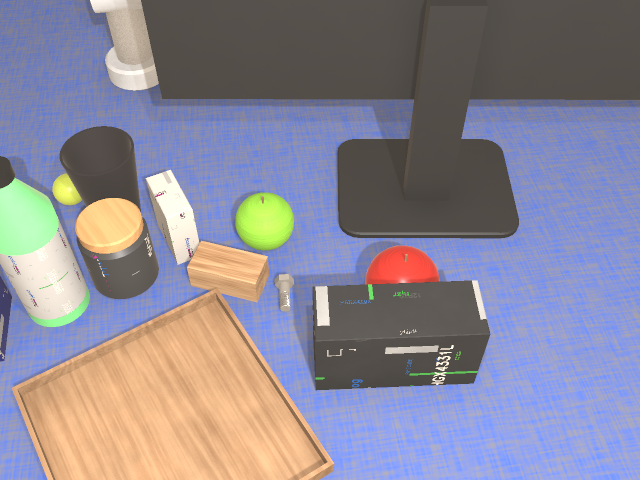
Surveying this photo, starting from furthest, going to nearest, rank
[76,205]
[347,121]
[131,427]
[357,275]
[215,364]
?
[347,121], [76,205], [357,275], [215,364], [131,427]

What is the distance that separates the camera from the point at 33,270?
2.292 ft

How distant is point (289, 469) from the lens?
2.191ft

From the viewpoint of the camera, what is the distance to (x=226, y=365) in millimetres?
739

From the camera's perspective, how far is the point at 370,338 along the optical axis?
653 millimetres

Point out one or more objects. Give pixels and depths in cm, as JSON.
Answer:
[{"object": "tray", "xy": [171, 407], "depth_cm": 70.9}, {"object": "cup", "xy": [100, 158], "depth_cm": 85.3}]

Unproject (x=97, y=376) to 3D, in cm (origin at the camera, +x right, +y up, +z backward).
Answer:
(-23.0, -14.1, -73.1)

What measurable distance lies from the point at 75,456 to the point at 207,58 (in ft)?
1.385

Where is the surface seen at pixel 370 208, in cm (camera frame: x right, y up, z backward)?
(6.2, 3.9, -87.2)

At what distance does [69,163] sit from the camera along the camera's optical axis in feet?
2.674

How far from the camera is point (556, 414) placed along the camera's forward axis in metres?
0.707

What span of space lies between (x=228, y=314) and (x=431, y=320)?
0.230 m

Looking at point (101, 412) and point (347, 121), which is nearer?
point (101, 412)

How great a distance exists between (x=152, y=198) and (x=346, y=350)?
0.999ft

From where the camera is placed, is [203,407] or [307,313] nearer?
[203,407]

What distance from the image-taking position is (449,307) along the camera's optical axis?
0.675 m

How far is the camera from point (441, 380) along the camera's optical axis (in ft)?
2.361

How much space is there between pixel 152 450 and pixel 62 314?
187 mm
